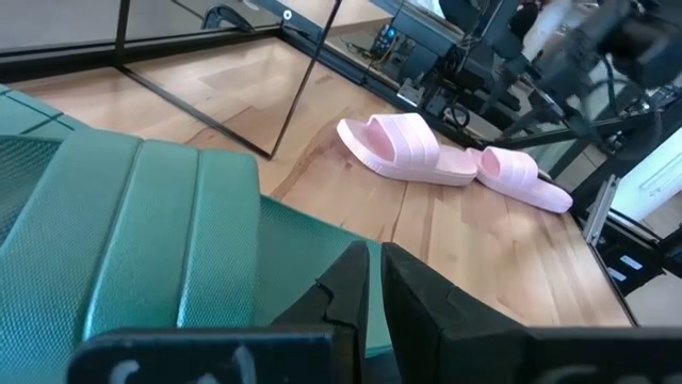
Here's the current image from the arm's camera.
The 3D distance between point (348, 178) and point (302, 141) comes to 81 mm.
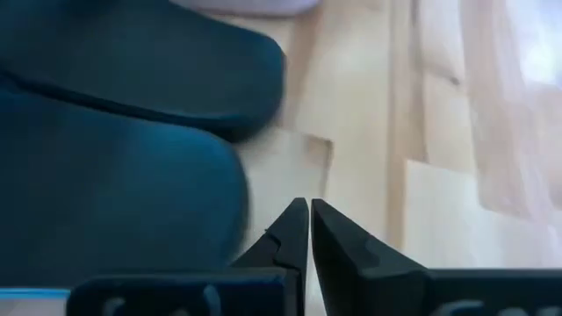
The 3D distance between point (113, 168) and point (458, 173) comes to 204 mm.
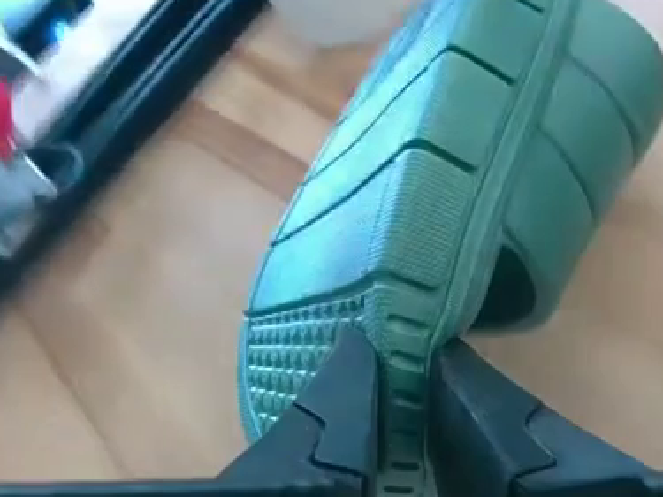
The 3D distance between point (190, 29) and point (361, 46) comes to 132 mm.
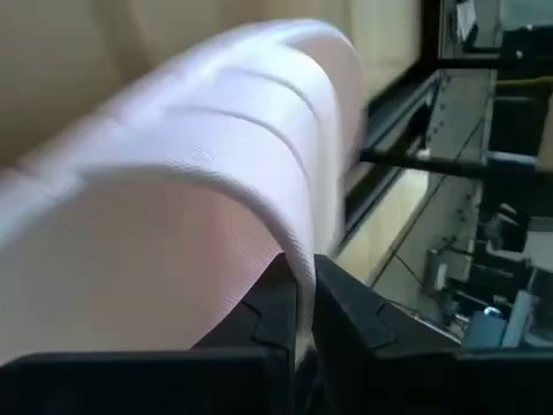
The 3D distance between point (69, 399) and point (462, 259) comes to 3853 mm.
